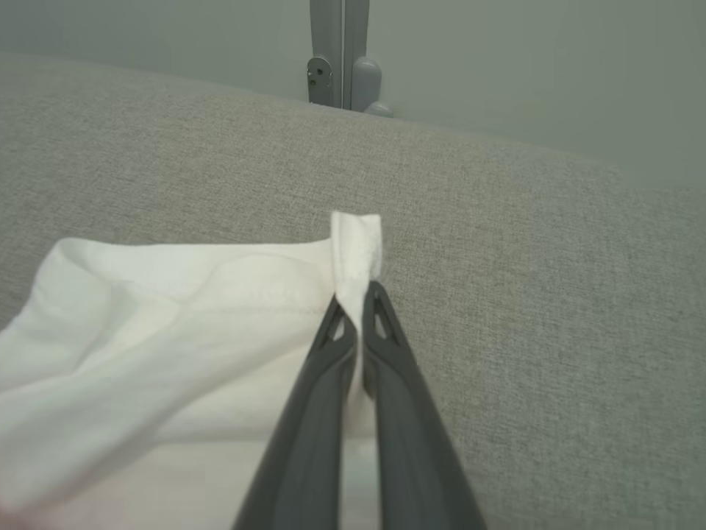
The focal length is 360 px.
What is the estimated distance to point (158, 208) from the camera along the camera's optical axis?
0.556 feet

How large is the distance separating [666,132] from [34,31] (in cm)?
86.3

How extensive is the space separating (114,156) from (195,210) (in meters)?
0.062

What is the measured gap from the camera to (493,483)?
12.3 centimetres

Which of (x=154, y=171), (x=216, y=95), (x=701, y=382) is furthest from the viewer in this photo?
(x=216, y=95)

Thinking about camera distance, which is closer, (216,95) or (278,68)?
(216,95)

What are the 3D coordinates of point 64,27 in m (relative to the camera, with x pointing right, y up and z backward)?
(-0.414, 0.341, -0.489)

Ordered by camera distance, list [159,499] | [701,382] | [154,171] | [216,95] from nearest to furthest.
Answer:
1. [159,499]
2. [701,382]
3. [154,171]
4. [216,95]

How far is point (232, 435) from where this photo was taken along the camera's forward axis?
0.117 meters

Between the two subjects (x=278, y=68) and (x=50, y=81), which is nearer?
(x=50, y=81)

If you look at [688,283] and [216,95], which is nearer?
[688,283]

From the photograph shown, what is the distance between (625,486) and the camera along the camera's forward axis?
126 mm

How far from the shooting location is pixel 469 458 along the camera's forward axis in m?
0.126

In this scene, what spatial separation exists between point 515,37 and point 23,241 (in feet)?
1.480

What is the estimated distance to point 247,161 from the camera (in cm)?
19.1

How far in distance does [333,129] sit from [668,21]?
14.14 inches

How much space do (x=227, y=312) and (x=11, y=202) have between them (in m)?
0.129

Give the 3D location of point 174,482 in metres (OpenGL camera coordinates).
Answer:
(-0.057, -0.070, -0.114)

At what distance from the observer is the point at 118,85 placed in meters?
0.222

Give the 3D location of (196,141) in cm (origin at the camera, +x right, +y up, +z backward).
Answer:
(-8.6, 6.8, -19.7)

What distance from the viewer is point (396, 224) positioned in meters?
0.174

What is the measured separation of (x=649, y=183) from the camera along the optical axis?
0.210 m

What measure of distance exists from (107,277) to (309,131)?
129mm
